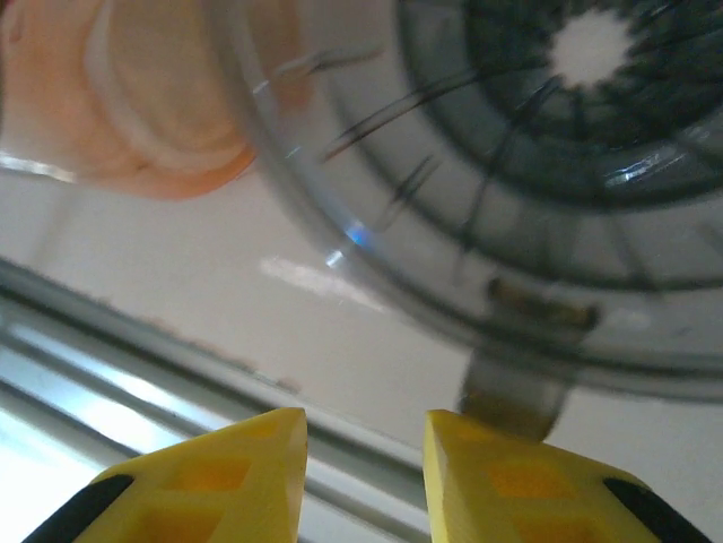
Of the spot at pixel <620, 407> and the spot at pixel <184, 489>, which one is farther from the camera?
the spot at pixel <620, 407>
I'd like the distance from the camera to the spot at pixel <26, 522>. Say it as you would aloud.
twenty-five centimetres
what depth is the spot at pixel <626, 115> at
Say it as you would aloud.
nine centimetres
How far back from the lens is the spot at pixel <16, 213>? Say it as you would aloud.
twenty centimetres
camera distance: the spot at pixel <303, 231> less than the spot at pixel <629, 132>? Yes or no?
no
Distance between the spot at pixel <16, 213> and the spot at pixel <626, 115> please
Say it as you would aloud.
twenty-four centimetres
